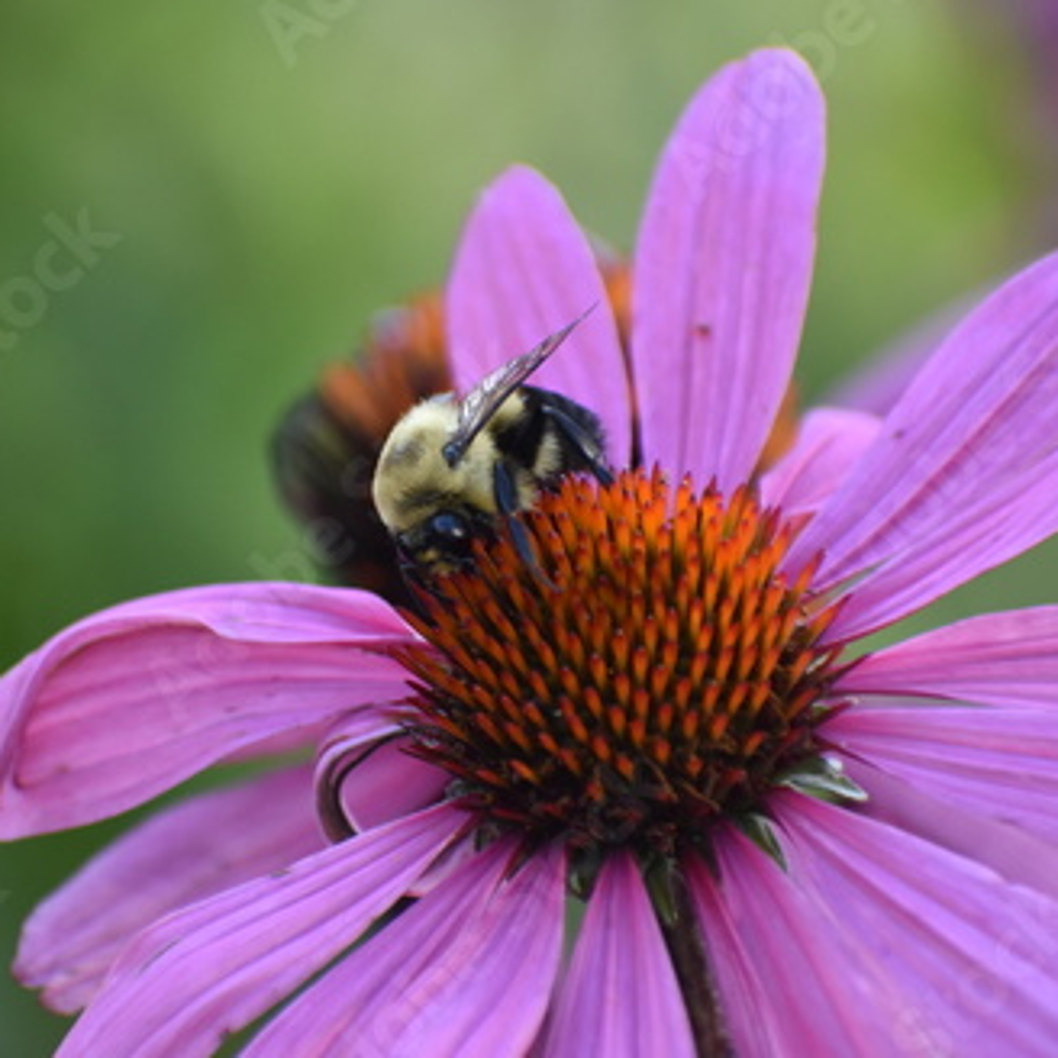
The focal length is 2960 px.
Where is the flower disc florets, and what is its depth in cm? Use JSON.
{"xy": [624, 666], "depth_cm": 18.3}
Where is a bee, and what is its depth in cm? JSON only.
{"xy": [482, 462], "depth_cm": 19.0}
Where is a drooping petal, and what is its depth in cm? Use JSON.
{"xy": [166, 698], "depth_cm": 19.4}
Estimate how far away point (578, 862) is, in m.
0.181
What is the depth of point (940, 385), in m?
0.186
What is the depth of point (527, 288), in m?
0.210
